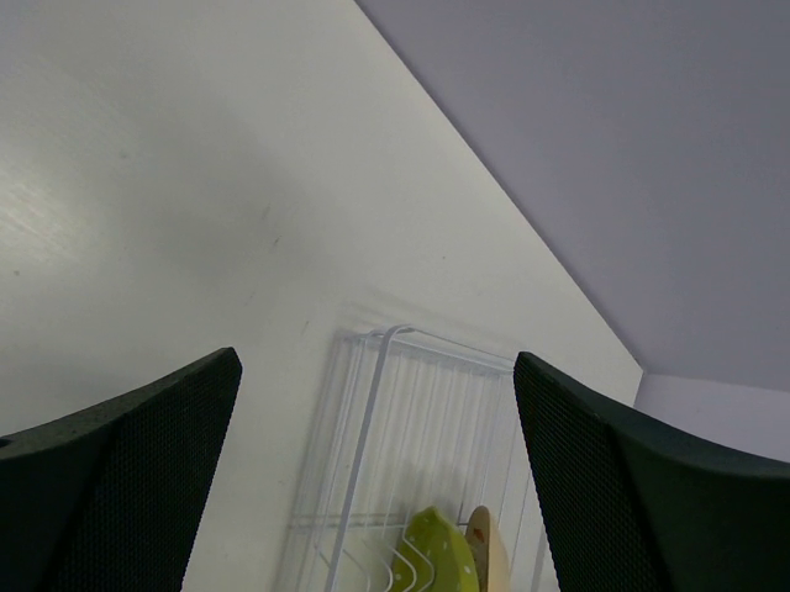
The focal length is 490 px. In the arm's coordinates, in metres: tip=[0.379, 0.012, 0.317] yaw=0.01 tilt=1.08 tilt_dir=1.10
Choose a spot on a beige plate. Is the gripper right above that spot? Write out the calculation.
Beige plate: at (484, 537)
Going straight down, the gripper lands at: (141, 323)
Error right in the picture ≈ 0.307 m
Error up in the picture ≈ -0.224 m
Picture right, in the arm's axes = (cos(yaw), sin(yaw)) = (cos(0.01), sin(0.01)) = (1.000, 0.010)
Picture up, in the arm's axes = (-sin(yaw), cos(yaw)) = (-0.010, 1.000)
Move = error right * picture right + error up * picture up = 0.307 * (1.000, 0.010) + (-0.224) * (-0.010, 1.000) = (0.309, -0.221) m
New position = tip + move = (0.379, 0.012) + (0.309, -0.221) = (0.688, -0.209) m
Distance to move = sqrt(0.309^2 + (-0.221)^2) = 0.380 m
Lined up (within 0.02 m)? 0.380 >= 0.02, so no
